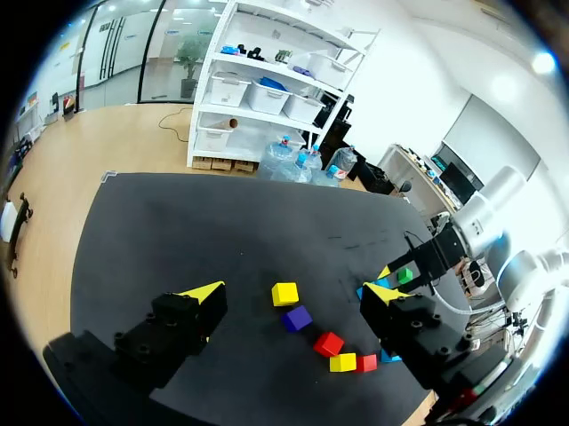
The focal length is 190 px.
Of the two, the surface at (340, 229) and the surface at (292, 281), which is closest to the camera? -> surface at (292, 281)
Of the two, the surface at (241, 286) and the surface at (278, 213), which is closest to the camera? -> surface at (241, 286)
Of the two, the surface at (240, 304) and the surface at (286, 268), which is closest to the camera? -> surface at (240, 304)
